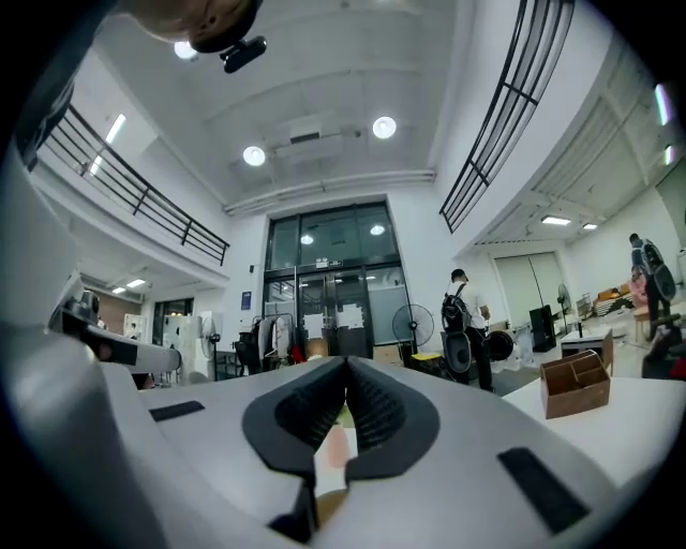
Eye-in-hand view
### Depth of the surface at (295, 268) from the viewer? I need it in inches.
Looks like 167.5 in.

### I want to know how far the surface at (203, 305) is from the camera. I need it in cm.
Approximately 393.1 cm.

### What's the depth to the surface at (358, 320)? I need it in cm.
It's roughly 372.4 cm from the lens.

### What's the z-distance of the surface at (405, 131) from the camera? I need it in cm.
The depth is 343.2 cm.

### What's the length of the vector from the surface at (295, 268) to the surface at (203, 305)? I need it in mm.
I get 3171 mm.

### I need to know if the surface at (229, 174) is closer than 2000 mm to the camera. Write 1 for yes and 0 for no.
0

